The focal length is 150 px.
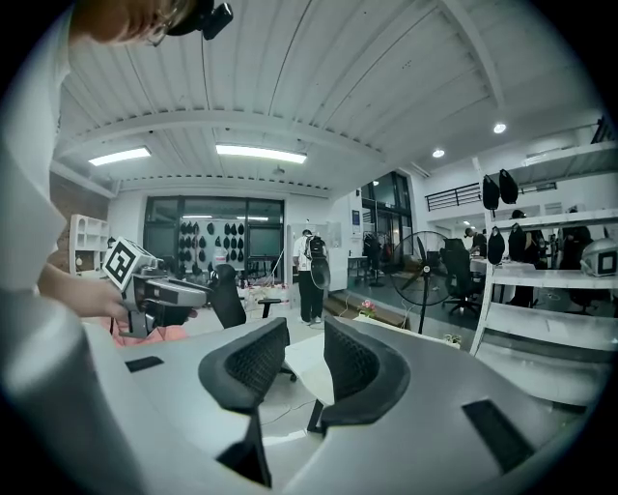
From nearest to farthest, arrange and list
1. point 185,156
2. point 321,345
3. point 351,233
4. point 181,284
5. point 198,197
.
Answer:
1. point 181,284
2. point 321,345
3. point 185,156
4. point 198,197
5. point 351,233

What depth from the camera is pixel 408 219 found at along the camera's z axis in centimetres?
537.2

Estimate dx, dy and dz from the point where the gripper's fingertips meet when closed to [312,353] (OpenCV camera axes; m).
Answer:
(0.035, 0.477, 0.517)

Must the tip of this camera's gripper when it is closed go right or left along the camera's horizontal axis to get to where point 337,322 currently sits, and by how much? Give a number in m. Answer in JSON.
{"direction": "right", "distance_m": 0.029}

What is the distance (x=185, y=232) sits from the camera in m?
2.74

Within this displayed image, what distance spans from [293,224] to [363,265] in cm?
229.4

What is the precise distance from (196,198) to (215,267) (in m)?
2.84

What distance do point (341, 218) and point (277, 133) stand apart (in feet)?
8.89

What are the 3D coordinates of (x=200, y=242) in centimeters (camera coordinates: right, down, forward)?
(-240.0, -7.5, 288.1)

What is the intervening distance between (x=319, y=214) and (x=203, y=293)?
11.624 ft

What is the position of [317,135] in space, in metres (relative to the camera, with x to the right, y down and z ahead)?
(0.139, -1.455, 1.675)

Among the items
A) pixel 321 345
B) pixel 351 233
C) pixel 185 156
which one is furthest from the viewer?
pixel 351 233

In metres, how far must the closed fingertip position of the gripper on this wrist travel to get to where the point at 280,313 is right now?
2.91

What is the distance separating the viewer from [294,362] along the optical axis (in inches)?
22.05

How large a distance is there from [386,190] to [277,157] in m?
4.76

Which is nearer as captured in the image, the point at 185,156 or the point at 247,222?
the point at 185,156

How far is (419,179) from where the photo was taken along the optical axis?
5234 mm

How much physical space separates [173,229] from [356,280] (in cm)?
464.5

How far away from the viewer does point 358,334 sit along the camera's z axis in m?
0.08

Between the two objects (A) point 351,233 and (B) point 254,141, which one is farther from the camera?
(A) point 351,233

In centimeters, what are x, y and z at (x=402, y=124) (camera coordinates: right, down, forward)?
(128.8, -163.7, 142.4)

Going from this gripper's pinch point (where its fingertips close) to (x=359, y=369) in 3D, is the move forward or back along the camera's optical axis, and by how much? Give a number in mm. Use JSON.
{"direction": "back", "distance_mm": 41}

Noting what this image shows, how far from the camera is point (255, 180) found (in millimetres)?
3010

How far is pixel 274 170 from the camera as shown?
2205mm

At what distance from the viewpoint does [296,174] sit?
2881 mm

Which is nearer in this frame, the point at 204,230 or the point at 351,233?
the point at 204,230

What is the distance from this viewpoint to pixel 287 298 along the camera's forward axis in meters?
2.93
